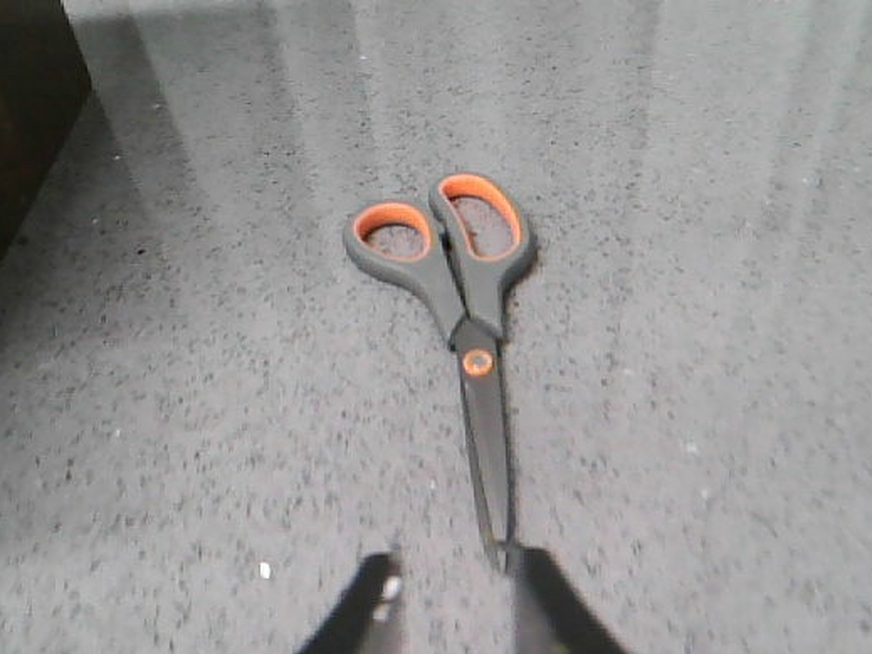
Along the gripper's pointing direction, would the scissors located at (461, 284) lie beyond a 40cm advance?
A. No
B. Yes
Answer: A
